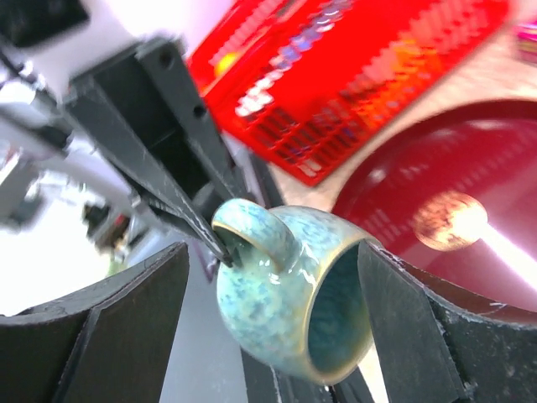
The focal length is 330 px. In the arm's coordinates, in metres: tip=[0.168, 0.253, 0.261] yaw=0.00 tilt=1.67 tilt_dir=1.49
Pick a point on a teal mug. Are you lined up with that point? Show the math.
Teal mug: pixel (291, 302)
Spot straight below the gripper: (310, 275)
Gap right in the image ≈ -0.014 m
Gap up in the image ≈ -0.008 m
Image right, in the arm's axes = (cos(yaw), sin(yaw)) = (cos(0.00), sin(0.00)) = (1.000, 0.000)
Image up, in the arm's axes = (-sin(yaw), cos(yaw)) = (0.000, 1.000)
Move = gap right × image right + gap up × image up = -0.014 × (1.000, 0.000) + (-0.008) × (0.000, 1.000) = (-0.014, -0.008) m
Goal = tip + move = (0.168, 0.253) + (-0.014, -0.008) = (0.154, 0.245) m
Length of the move = √((-0.014)² + (-0.008)²) = 0.016 m
Lined up (within 0.02 m)? 0.016 < 0.02, so yes
